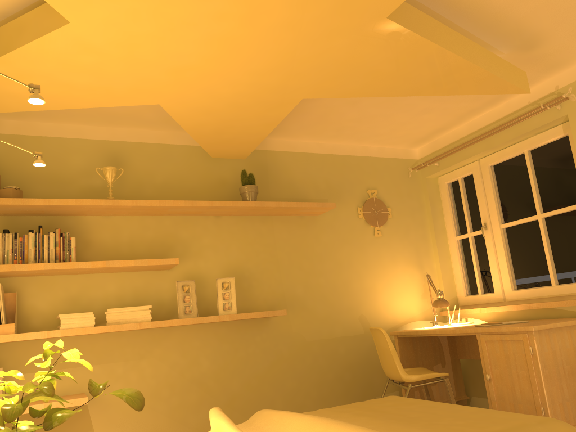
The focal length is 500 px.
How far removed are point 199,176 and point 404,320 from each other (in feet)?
7.07

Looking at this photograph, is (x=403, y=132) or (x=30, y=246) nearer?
(x=30, y=246)

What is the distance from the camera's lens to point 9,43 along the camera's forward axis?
2.19 meters

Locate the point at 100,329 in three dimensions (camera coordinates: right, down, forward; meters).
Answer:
(-1.14, 0.69, 3.04)

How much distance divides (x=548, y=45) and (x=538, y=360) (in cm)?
192

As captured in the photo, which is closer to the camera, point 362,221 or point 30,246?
point 30,246

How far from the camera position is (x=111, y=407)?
3230mm

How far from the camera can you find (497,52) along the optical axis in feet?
10.3

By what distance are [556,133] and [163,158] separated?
2.92 m

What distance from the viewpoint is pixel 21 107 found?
269cm

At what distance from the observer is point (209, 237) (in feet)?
12.4

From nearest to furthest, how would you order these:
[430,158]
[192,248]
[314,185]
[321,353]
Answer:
1. [192,248]
2. [321,353]
3. [314,185]
4. [430,158]

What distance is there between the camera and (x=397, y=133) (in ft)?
14.3

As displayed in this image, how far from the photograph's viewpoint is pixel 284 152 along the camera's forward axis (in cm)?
423

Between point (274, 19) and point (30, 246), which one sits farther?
point (30, 246)

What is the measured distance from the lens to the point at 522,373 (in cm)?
301

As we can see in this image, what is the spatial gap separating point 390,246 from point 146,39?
295 cm

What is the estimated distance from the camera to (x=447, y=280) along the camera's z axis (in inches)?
181

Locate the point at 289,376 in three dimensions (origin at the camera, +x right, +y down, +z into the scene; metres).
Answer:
(0.01, 1.22, 3.79)

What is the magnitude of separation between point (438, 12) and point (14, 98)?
2255 mm

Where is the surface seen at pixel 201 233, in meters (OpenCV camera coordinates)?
(-0.65, 0.13, 3.76)

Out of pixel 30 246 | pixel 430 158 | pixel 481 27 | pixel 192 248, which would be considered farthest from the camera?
pixel 430 158

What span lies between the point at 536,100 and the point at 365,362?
2416mm
